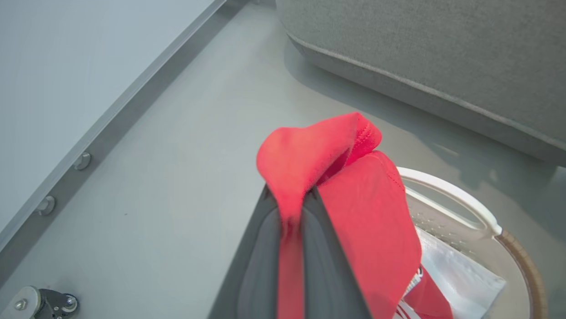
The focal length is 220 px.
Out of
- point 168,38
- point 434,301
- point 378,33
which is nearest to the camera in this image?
point 434,301

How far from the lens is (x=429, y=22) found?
21.8 centimetres

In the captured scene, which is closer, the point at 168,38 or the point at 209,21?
the point at 168,38

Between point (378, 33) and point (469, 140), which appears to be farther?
point (469, 140)

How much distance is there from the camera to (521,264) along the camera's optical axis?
0.183 meters

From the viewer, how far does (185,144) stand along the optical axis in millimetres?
431

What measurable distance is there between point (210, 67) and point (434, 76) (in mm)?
439

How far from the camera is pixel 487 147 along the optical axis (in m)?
0.364

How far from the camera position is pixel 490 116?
0.267 meters

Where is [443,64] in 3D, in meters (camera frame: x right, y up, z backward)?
(0.188, 0.111, -0.248)

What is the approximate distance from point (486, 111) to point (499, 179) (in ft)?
0.505

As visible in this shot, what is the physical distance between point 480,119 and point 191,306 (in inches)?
19.44

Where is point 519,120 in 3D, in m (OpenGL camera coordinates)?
(0.287, 0.047, -0.250)

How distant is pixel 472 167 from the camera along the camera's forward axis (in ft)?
1.167

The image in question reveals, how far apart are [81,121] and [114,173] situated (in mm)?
113

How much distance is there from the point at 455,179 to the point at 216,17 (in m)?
0.649

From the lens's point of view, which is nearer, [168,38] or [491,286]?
[491,286]

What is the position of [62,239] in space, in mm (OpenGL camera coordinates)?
(-405, -148, -388)

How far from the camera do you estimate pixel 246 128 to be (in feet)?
1.407

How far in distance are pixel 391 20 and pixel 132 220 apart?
49.3 centimetres

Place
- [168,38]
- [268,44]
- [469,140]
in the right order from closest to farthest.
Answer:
[469,140], [168,38], [268,44]

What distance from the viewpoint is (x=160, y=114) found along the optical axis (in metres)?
0.465

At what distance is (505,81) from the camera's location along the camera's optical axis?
222mm
